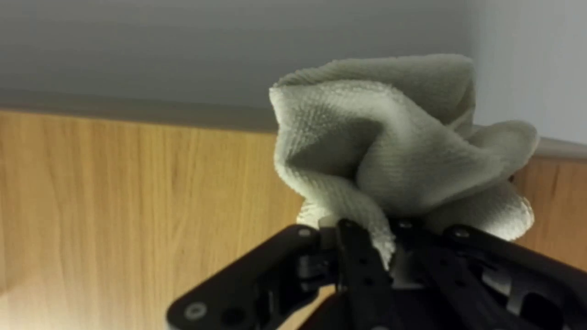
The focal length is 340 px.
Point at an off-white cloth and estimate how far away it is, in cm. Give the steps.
Position in the image: (384, 155)
Opposite edges: (275, 166), (535, 147)
Span in the image = sqrt((535 - 275)^2 + (166 - 147)^2) = 261 px
Actual span: about 10.8 cm
Depth = focal length * actual span / span in the image = 340 * 10.8 / 261 = 14.1 cm
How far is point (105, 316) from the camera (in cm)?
23.0
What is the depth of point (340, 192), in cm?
13.7
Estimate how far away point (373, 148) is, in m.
0.142
